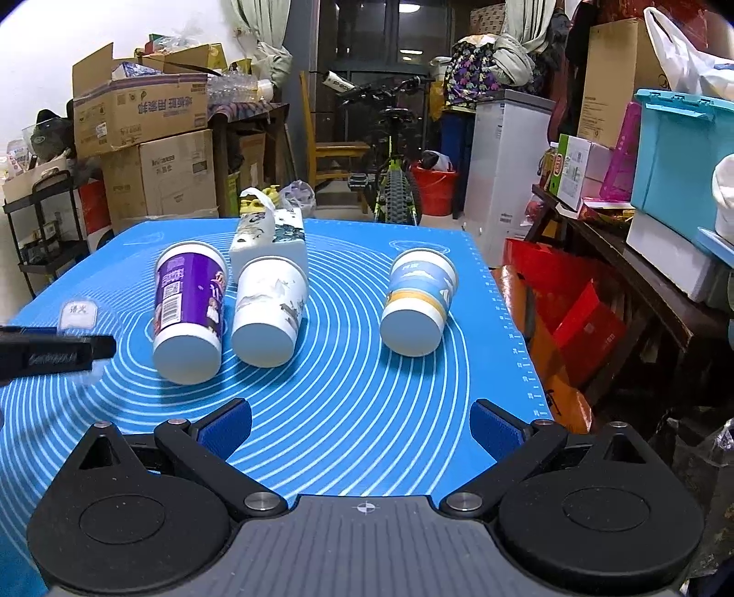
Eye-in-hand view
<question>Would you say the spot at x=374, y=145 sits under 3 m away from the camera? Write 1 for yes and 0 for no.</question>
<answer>1</answer>
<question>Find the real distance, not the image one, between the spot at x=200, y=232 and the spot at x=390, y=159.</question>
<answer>Around 0.77 m, point to point.</answer>
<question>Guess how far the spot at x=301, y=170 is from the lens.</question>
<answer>I'd estimate 2.02 m.</answer>
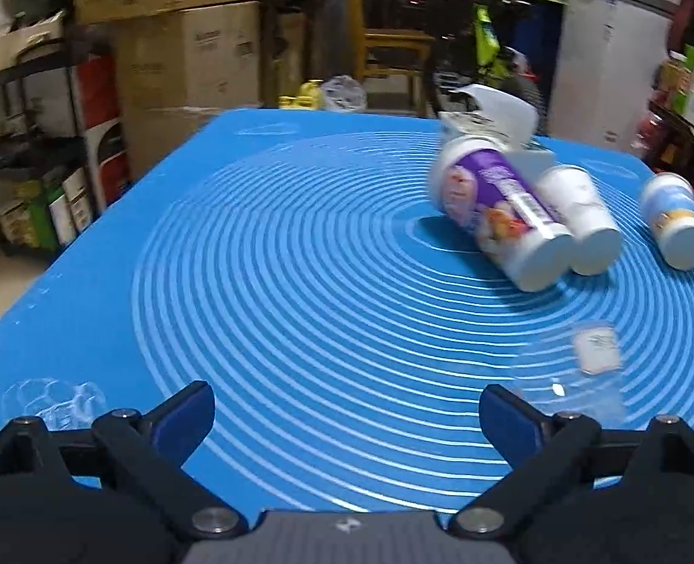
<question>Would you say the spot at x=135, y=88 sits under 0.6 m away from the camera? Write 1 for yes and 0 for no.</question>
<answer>0</answer>
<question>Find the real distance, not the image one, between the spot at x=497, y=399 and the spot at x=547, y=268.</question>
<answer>Around 0.20 m, point to point.</answer>
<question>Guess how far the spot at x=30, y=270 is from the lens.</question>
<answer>I'd estimate 1.04 m.</answer>
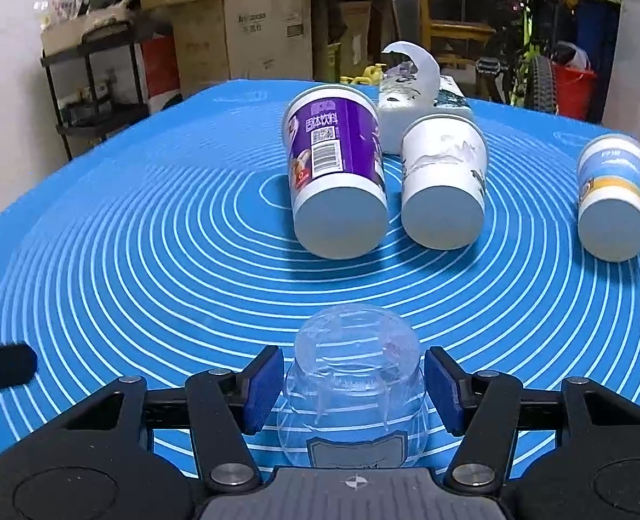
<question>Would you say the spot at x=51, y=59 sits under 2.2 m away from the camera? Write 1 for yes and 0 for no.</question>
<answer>1</answer>
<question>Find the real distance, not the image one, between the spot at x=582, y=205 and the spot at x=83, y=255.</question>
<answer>Around 0.35 m, point to point.</answer>
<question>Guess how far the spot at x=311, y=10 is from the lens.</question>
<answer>I'd estimate 1.20 m.</answer>
